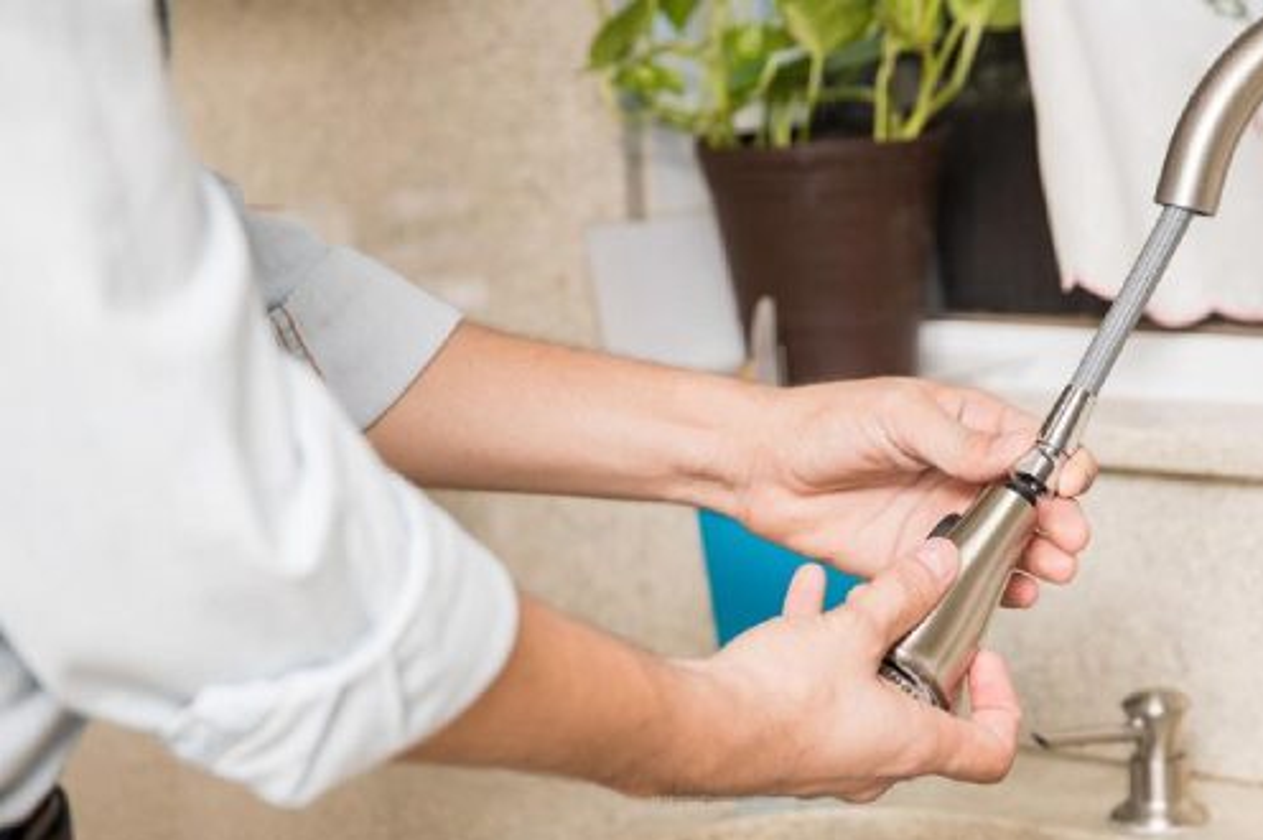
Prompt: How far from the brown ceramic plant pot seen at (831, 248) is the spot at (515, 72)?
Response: 0.21 m

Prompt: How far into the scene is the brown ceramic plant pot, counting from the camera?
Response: 2.04 m

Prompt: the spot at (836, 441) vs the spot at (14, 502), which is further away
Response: the spot at (836, 441)

